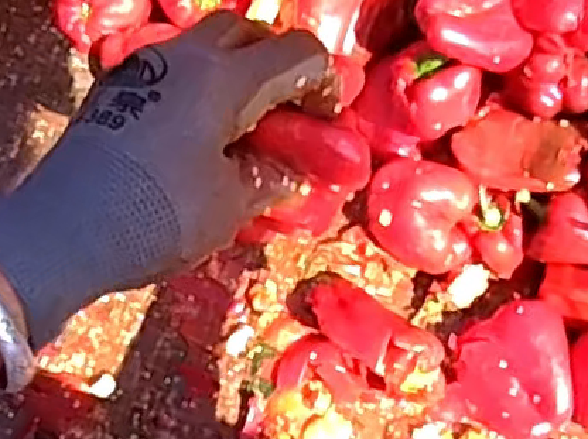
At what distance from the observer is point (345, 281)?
753mm

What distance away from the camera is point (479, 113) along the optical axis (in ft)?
2.474

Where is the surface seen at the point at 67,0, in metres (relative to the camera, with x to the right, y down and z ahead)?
(-0.225, -0.218, 0.835)

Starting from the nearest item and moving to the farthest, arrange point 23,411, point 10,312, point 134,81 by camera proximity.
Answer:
point 10,312
point 134,81
point 23,411

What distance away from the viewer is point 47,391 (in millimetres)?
720

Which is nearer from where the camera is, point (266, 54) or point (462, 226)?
point (266, 54)

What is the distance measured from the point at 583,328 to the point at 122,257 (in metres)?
0.519

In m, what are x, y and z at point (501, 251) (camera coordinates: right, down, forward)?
(0.173, 0.026, 0.740)

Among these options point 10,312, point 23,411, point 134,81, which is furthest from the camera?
point 23,411

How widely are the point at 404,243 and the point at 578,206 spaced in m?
0.141

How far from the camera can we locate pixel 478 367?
720mm

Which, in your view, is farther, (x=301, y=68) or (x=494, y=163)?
(x=494, y=163)

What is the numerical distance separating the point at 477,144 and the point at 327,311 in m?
0.190

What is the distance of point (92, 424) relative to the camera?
71.1cm

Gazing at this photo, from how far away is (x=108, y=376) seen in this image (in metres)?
0.731

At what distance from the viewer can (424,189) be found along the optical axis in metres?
0.731

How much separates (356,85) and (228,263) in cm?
19.8

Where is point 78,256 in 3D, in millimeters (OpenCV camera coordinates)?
(-70, 12, 278)

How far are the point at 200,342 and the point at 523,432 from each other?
269mm

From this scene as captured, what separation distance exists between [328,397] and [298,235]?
15.1cm

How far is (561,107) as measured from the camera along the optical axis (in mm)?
716

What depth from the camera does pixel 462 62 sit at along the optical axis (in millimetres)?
673
